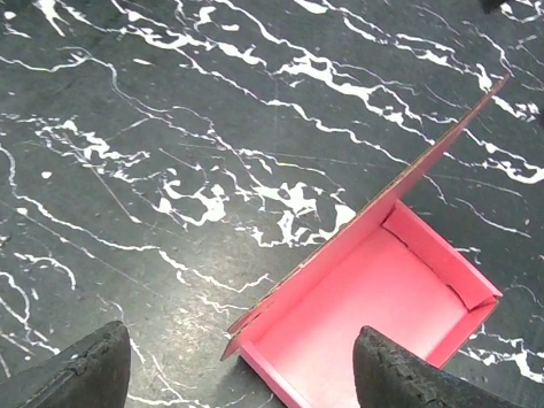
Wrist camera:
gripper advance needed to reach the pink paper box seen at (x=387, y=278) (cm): 10.9
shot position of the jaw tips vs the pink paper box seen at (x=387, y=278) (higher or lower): lower
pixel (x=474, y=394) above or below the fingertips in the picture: below
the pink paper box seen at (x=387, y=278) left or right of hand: right
